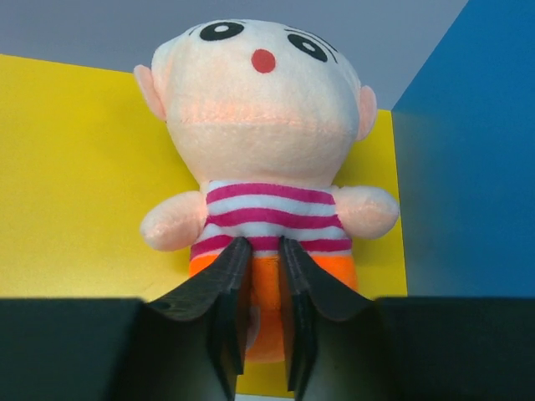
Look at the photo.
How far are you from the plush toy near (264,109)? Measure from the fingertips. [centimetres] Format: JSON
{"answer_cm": 6}

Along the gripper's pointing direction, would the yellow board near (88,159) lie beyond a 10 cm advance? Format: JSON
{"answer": false}

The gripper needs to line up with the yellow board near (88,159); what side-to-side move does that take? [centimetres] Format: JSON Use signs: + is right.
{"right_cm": -11}

